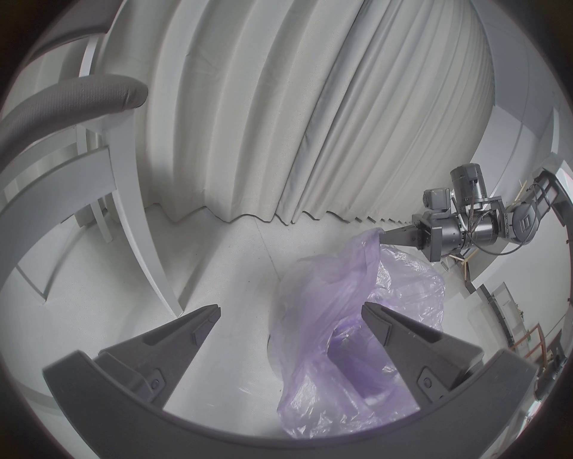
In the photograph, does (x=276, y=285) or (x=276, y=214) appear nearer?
(x=276, y=285)

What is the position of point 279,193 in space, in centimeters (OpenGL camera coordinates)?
(-3.2, 14.8, -60.9)

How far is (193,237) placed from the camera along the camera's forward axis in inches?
19.64

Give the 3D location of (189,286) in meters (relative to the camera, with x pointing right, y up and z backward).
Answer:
(-0.277, -0.157, -0.377)

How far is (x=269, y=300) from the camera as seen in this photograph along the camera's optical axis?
1.444 feet

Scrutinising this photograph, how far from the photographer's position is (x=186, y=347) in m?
0.056

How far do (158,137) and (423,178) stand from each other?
175.0 cm

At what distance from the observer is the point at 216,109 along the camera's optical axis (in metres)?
0.383

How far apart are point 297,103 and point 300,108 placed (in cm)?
1.8

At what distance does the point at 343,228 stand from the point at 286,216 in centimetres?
43.2

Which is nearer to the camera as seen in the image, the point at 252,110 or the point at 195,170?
the point at 252,110

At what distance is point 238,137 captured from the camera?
0.400 m

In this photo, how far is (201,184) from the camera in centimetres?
53.3

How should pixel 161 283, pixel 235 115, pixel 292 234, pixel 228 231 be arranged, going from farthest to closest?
pixel 292 234, pixel 228 231, pixel 235 115, pixel 161 283

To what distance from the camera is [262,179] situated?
577 mm

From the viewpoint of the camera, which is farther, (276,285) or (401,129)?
(401,129)

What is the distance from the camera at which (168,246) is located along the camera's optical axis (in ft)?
1.414

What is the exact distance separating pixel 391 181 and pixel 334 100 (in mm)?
728

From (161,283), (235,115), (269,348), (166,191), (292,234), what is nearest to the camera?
(161,283)

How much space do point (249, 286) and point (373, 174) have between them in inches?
33.05

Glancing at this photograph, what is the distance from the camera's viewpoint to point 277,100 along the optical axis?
40.1 centimetres

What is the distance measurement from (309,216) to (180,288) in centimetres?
71.8

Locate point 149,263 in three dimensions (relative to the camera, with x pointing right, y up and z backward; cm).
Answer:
(-19.0, -4.6, -16.6)
